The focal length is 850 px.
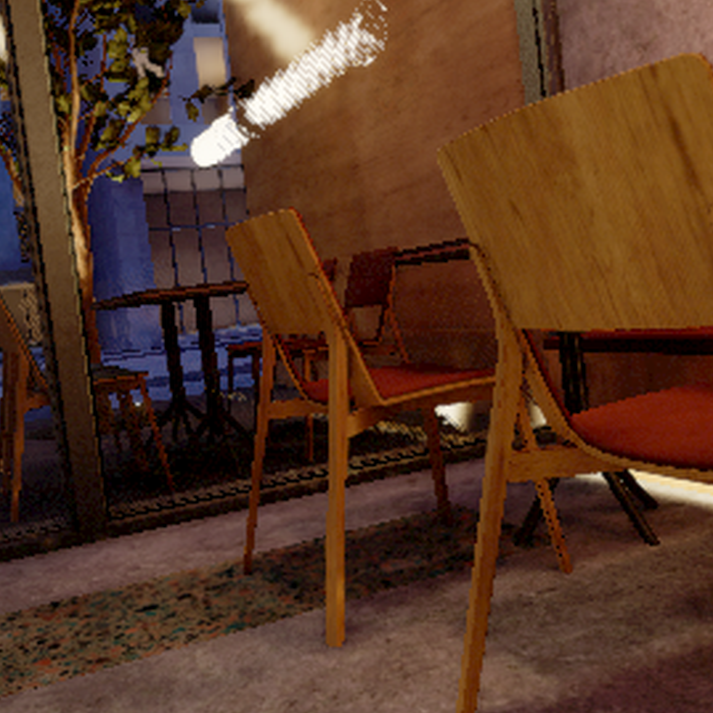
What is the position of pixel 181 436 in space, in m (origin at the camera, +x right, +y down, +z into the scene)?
(-0.97, 0.43, 4.64)

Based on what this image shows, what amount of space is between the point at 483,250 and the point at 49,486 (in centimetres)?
296

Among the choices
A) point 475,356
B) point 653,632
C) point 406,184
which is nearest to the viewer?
point 653,632

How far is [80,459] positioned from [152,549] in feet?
1.24

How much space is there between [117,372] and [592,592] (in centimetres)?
226

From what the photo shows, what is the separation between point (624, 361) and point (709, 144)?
186cm

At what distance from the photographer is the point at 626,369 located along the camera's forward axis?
257 centimetres

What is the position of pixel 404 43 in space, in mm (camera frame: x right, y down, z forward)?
(241, -1635, 4393)

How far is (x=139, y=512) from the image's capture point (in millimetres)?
2693

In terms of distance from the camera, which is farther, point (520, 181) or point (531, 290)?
point (531, 290)

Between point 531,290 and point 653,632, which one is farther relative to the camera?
point 653,632

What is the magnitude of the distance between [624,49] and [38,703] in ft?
9.10

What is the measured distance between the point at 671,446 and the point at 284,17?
536cm

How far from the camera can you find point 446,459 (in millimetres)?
3157

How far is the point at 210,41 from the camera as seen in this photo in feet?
90.4

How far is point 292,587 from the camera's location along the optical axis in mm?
2014

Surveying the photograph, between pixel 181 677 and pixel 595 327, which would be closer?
pixel 595 327

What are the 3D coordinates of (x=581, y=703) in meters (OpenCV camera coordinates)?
(0.35, 0.54, 1.34)

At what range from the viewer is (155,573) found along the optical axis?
2231mm

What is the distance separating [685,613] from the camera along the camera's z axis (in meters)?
1.63

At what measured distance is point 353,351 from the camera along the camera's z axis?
1.72 metres

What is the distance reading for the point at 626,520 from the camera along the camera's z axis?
7.37 ft

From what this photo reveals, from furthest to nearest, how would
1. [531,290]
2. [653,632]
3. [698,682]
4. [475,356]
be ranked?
1. [475,356]
2. [653,632]
3. [698,682]
4. [531,290]
